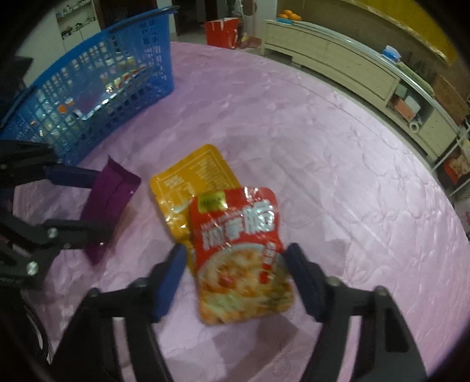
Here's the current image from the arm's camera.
Moving the purple packet over to the red pouch at [241, 259] requires a horizontal shift in the frame to the right.
The side of the image the yellow pouch at [188, 176] must move toward to reach the purple packet is the left.
Vertical direction in the photo, the red pouch at [241, 259] to the yellow pouch at [188, 176]: up.
